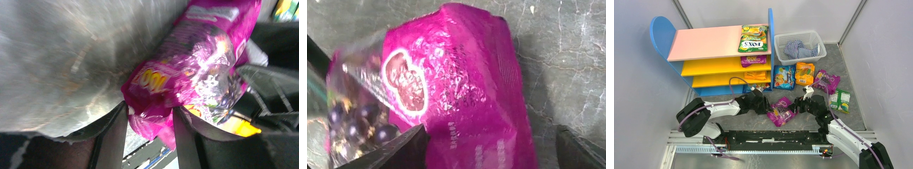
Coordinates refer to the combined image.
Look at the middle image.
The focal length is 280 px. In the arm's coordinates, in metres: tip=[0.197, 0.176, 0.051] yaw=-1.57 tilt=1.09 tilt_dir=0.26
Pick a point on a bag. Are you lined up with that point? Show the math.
Bag: at (459, 105)
Going straight down, the gripper lands at: (490, 131)
Gap right in the picture: about -0.005 m
Gap up in the picture: about 0.011 m
Picture right, in the arm's axes = (cos(yaw), sin(yaw)) = (cos(-1.57), sin(-1.57)) = (0.001, -1.000)
Picture up, in the arm's axes = (-sin(yaw), cos(yaw)) = (1.000, 0.001)
Move = gap right * picture right + gap up * picture up = -0.005 * (0.001, -1.000) + 0.011 * (1.000, 0.001) = (0.011, 0.005) m
Target = tip + move = (0.197, 0.176) + (0.011, 0.005) = (0.208, 0.181) m
Length of the move = sqrt(0.011^2 + 0.005^2) = 0.012 m
Lined up (within 0.02 m)? 0.012 < 0.02, so yes
